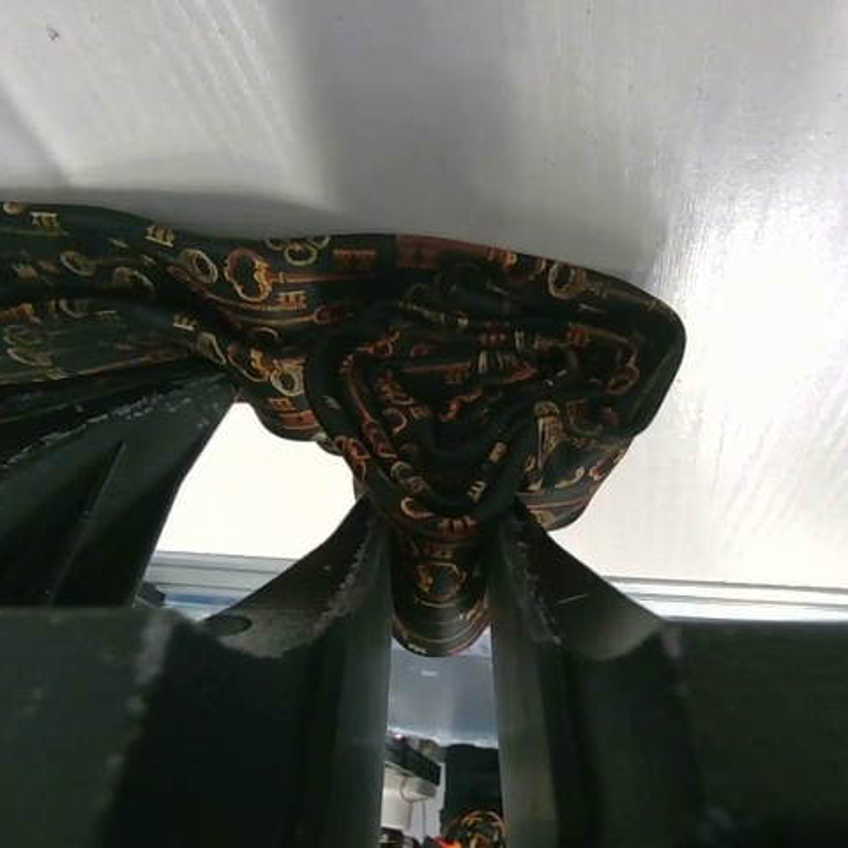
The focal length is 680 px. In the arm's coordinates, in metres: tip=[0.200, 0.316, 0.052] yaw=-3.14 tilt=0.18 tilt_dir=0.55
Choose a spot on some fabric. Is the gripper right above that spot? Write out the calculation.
Fabric: at (474, 378)
Where the gripper would land: (447, 533)
Offset right in the picture ≈ 0.002 m
Offset up in the picture ≈ 0.026 m
Picture right, in the arm's axes = (cos(yaw), sin(yaw)) = (cos(-3.14), sin(-3.14)) = (-1.000, -0.002)
Picture up, in the arm's axes = (-sin(yaw), cos(yaw)) = (0.002, -1.000)
Move = offset right · picture right + offset up · picture up = 0.002 · (-1.000, -0.002) + 0.026 · (0.002, -1.000) = (-0.002, -0.026) m
Goal = tip + move = (0.200, 0.316) + (-0.002, -0.026) = (0.198, 0.290) m
Distance to move = √((-0.002)² + (-0.026)²) = 0.026 m
Lined up (within 0.02 m)? 0.026 ≥ 0.02, so no
